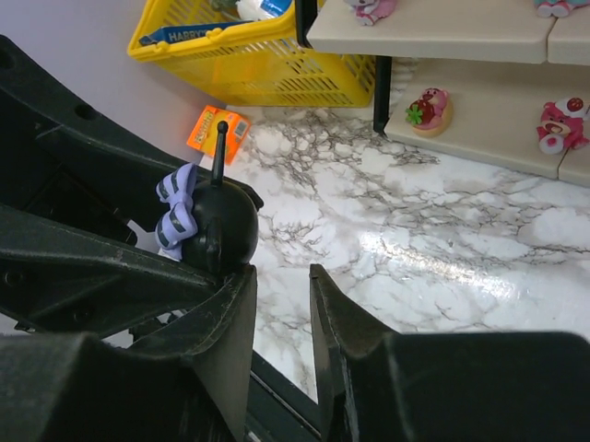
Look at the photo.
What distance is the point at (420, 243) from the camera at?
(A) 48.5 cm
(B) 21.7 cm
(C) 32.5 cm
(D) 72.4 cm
(A) 48.5 cm
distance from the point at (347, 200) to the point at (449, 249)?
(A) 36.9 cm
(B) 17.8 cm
(B) 17.8 cm
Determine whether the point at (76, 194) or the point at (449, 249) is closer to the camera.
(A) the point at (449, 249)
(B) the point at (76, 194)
(B) the point at (76, 194)
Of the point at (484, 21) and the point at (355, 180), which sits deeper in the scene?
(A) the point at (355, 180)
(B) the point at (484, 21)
(A) the point at (355, 180)
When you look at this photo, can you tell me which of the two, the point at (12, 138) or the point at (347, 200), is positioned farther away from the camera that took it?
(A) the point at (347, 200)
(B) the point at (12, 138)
(A) the point at (347, 200)
